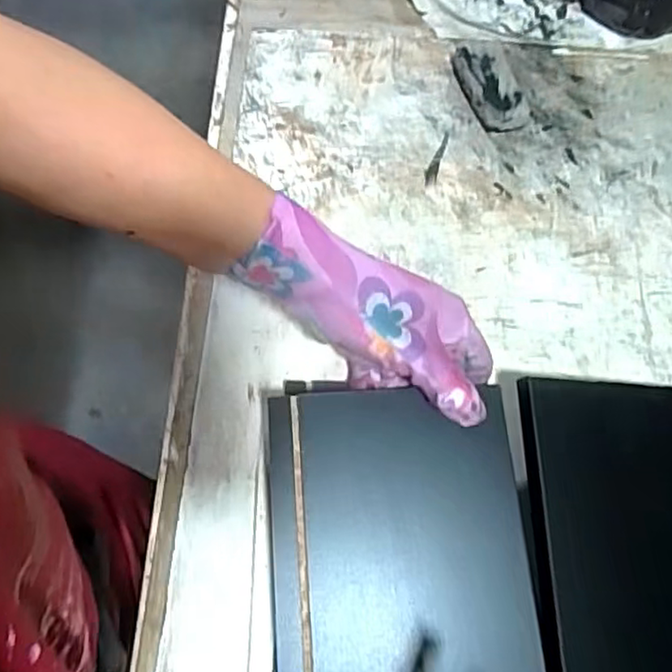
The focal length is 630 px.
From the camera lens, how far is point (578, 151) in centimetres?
45.7

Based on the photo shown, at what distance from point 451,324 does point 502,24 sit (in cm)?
28.4

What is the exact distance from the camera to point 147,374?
1.328m

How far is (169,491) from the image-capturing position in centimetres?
38.3

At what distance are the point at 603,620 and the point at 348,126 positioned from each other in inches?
15.52

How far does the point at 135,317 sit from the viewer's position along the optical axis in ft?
4.451

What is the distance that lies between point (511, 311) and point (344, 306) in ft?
0.502

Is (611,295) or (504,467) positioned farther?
(611,295)

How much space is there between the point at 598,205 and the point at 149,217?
0.314m

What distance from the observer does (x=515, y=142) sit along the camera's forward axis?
1.492 feet

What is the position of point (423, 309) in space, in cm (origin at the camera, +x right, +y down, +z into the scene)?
(4.4, -1.5, 32.8)

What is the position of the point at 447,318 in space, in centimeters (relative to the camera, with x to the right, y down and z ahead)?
(5.9, -1.1, 34.5)

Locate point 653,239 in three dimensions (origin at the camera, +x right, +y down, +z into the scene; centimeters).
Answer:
(21.6, -6.8, 44.2)

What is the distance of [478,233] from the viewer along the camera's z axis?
0.436 metres

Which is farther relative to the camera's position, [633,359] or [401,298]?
[633,359]

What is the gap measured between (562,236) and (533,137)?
0.079 metres

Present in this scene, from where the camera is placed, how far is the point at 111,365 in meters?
1.316

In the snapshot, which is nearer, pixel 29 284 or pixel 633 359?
pixel 633 359

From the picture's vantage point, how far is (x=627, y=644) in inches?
18.26

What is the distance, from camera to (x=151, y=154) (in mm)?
280

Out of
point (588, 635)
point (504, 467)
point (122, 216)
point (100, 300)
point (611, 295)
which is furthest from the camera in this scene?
point (100, 300)

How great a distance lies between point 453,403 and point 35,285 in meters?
1.292

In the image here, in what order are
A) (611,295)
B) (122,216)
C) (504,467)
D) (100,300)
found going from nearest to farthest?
(122,216)
(504,467)
(611,295)
(100,300)
